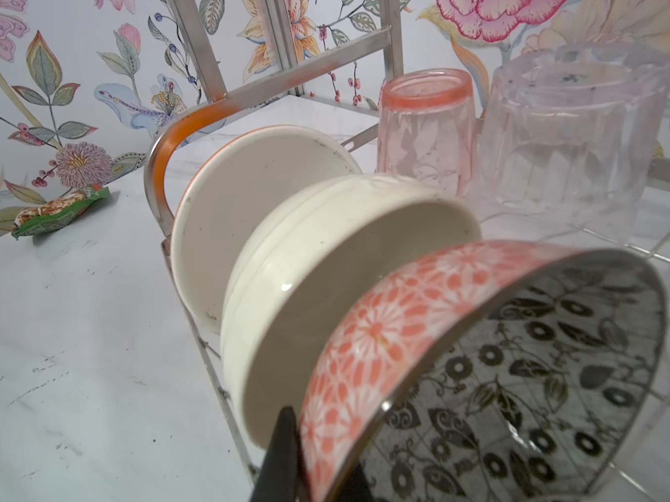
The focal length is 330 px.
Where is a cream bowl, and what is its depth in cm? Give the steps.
Pixel: (276, 159)
Edges: (176, 287), (315, 130)
Apparent size = √((315 − 176)² + (287 − 130)²) = 210 px
True size ≈ 9.8 cm
Distance from the camera = focal length × true size / apparent size = 330 × 9.8 / 210 = 15.4 cm
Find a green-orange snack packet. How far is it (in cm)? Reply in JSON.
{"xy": [46, 219], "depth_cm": 47.6}
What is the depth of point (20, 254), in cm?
46.4
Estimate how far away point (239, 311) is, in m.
0.109
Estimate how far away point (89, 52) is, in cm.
55.2
